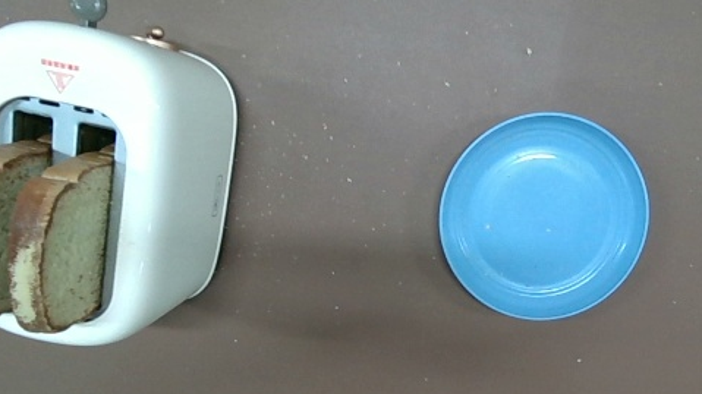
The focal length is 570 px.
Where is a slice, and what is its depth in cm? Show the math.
Location: (62, 210)
Edge pixels: (50, 331), (64, 162)
Span in the image = √((64 - 50)² + (331 - 162)²) = 170 px
Physical span ≈ 10.3 cm
Depth = focal length × physical span / span in the image = 570 × 10.3 / 170 = 34.5 cm
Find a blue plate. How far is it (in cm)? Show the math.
Location: (542, 220)
Edge pixels: (440, 216), (648, 216)
Span in the image = 648 - 440 = 208 px
Physical span ≈ 19.8 cm
Depth = focal length × physical span / span in the image = 570 × 19.8 / 208 = 54.3 cm
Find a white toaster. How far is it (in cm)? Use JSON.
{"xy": [94, 85], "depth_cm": 36.7}
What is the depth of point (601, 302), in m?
0.579
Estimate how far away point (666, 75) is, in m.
0.534
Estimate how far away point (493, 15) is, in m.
0.518
